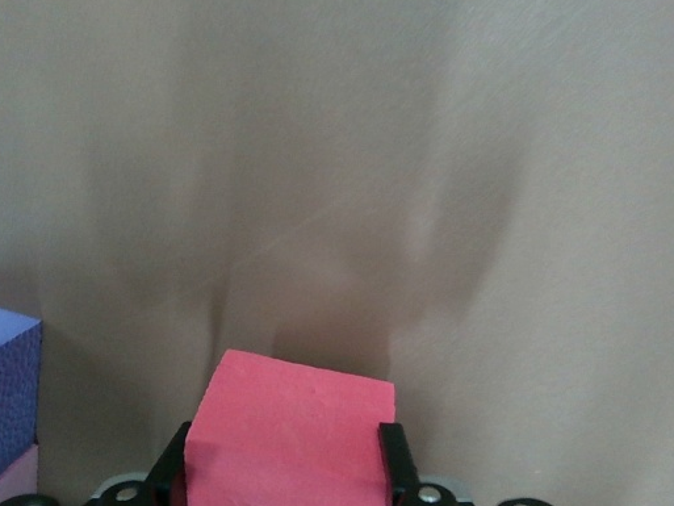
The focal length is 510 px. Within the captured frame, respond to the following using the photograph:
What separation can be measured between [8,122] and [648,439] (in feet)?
0.86

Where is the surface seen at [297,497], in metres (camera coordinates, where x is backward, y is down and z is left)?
(-0.130, 0.064, 0.010)

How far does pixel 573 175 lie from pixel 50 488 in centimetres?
24.7

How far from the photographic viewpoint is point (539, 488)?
19.8cm

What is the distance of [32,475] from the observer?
8.34 inches

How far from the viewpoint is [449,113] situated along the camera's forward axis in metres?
0.17

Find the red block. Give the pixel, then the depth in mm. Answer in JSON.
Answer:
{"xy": [287, 460], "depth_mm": 130}

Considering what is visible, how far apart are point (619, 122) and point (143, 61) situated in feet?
0.51

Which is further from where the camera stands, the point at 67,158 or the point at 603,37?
the point at 67,158

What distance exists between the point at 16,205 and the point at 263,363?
110 millimetres

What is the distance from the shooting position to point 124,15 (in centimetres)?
16.7

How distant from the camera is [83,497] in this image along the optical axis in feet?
0.71

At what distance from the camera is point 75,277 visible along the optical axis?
191 mm

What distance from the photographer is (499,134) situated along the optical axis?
167 millimetres

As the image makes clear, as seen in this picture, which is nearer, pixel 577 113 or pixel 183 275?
pixel 577 113

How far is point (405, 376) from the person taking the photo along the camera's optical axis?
0.19 m

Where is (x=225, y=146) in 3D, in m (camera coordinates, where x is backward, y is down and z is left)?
(-0.175, -0.036, 0.038)
